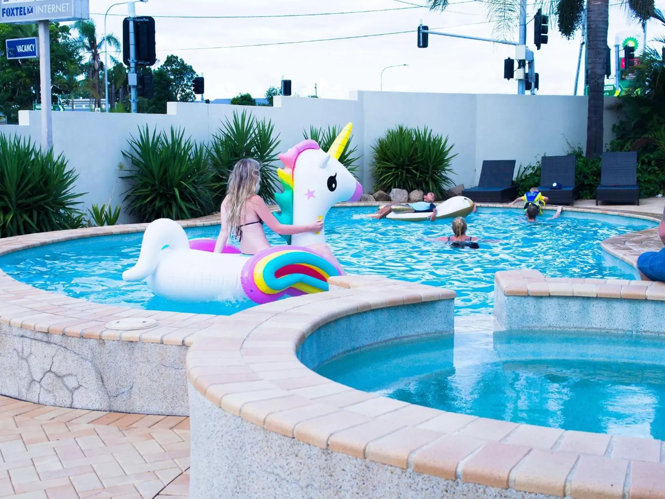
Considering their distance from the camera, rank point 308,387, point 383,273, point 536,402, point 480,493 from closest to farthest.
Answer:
point 480,493 < point 308,387 < point 536,402 < point 383,273

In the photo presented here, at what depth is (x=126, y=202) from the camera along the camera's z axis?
14.3 meters

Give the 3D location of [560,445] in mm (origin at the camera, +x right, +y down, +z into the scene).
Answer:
(735, 632, 2348)

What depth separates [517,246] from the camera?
1102 cm

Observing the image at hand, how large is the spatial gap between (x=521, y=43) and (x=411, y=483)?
23.6 metres

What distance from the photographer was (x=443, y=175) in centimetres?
1812

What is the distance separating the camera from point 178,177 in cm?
1328

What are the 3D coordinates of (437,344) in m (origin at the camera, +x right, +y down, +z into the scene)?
(0.76, 0.69, 5.25)

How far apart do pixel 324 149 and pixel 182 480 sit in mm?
13949

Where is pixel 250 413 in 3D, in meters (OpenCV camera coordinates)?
(-0.28, 0.57, 2.54)

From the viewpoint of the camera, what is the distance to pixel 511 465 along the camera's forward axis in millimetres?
2146

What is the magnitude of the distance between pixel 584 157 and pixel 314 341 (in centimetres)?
1698

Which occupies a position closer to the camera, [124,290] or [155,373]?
[155,373]

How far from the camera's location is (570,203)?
15969mm

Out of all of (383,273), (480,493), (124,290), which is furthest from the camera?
(383,273)

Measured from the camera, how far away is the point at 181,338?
408cm

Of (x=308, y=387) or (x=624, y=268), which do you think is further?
(x=624, y=268)

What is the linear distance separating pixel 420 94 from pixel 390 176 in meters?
2.93

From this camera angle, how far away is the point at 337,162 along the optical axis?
6887mm

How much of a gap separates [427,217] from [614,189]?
4.84 metres

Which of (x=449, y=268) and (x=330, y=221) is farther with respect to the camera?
(x=330, y=221)

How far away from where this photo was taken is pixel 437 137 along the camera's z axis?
17938 mm

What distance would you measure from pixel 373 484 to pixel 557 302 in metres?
3.59
